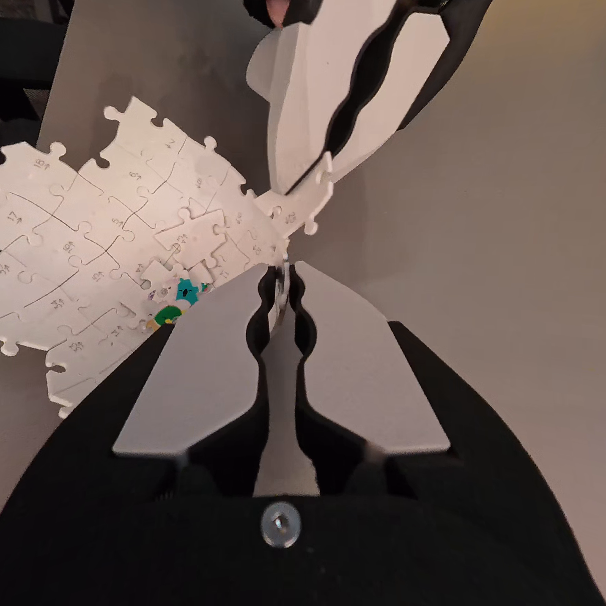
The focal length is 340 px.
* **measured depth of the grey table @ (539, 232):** 209 mm
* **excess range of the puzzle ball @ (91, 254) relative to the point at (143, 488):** 89 mm
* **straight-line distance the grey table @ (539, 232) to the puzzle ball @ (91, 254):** 245 mm
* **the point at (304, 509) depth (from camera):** 53 mm
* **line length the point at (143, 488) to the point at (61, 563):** 14 mm
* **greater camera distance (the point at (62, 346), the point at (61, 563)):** The point at (62, 346)
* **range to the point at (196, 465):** 63 mm
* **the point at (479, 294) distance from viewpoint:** 196 mm
